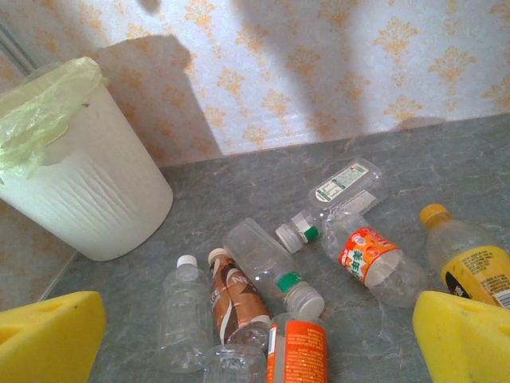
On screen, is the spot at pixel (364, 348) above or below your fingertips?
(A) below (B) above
(A) below
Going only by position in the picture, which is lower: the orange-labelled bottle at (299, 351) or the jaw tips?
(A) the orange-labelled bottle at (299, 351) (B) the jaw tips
(A) the orange-labelled bottle at (299, 351)
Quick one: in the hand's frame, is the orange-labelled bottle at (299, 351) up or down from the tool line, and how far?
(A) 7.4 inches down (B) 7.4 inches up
(A) 7.4 inches down
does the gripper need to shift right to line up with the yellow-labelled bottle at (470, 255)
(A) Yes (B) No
(A) Yes
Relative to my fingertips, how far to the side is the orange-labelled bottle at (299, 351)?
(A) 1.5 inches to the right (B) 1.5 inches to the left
(A) 1.5 inches to the right
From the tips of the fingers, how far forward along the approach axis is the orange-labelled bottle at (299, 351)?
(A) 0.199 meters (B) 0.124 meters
(B) 0.124 meters
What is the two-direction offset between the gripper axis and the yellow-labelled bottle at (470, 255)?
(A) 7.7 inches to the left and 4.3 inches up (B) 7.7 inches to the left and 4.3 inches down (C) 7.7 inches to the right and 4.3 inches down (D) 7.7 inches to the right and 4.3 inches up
(C) 7.7 inches to the right and 4.3 inches down
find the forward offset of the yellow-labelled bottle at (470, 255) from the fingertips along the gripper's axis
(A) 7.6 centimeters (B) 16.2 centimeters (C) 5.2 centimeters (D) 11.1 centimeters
(B) 16.2 centimeters
